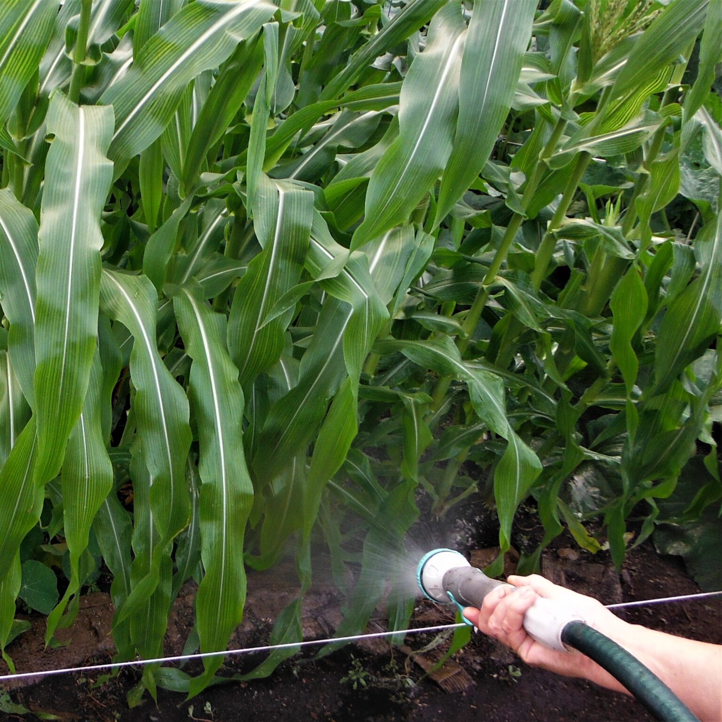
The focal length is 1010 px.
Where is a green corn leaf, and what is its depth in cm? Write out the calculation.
Pixel: (216, 474)
Edges: (196, 286), (205, 684)
Apparent size = sqrt((205 - 196)**2 + (684 - 286)**2) = 398 px
Real size ~ 49.5 cm
Depth = focal length * real size / apparent size = 1010 * 49.5 / 398 = 125.6 cm
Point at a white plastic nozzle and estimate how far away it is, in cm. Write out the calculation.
Pixel: (437, 572)
Edges: (426, 595), (450, 549)
Apparent size = sqrt((450 - 426)**2 + (595 - 549)**2) = 52 px
Real size ~ 6.1 cm
Depth = focal length * real size / apparent size = 1010 * 6.1 / 52 = 118.5 cm
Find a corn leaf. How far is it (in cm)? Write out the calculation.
Pixel: (69, 273)
Edges: (46, 481), (81, 108)
Apparent size = sqrt((81 - 46)**2 + (481 - 108)**2) = 375 px
Real size ~ 41.6 cm
Depth = focal length * real size / apparent size = 1010 * 41.6 / 375 = 112.0 cm
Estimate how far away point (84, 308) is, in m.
1.124
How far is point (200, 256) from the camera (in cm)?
147.2
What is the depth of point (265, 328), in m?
1.280
